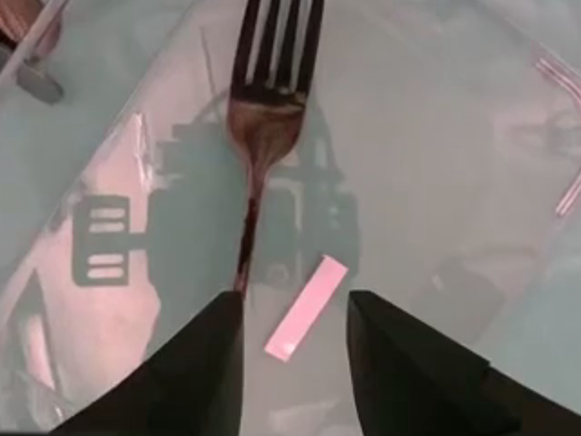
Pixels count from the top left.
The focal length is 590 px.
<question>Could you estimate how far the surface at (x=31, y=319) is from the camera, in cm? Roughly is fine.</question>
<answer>It's about 20 cm away.</answer>
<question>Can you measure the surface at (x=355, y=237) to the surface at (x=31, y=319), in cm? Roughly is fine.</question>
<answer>About 12 cm, straight-line.</answer>
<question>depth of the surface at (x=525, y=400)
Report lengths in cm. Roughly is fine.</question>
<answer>The surface at (x=525, y=400) sits about 7 cm away.</answer>
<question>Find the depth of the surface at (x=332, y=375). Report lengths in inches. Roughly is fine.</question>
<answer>The camera is 9 in from the surface at (x=332, y=375).</answer>
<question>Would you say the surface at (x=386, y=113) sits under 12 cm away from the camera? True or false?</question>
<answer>false</answer>
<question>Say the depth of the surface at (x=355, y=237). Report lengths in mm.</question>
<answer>216 mm or so.</answer>
